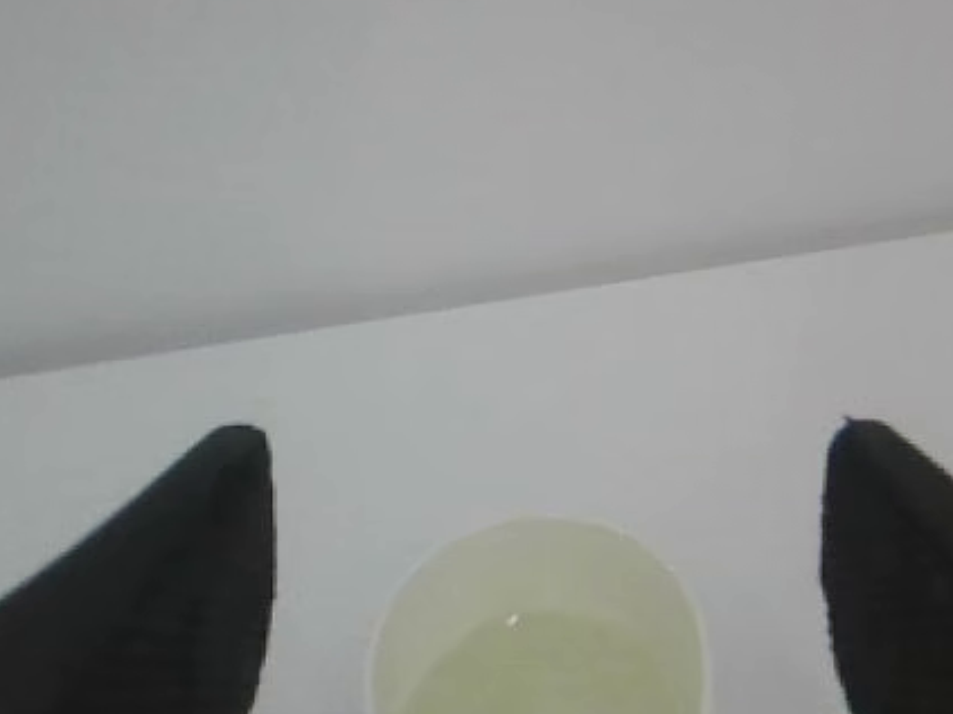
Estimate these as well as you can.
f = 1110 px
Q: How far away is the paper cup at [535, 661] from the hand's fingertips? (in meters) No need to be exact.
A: Around 0.22 meters
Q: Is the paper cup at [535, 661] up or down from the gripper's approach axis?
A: Down
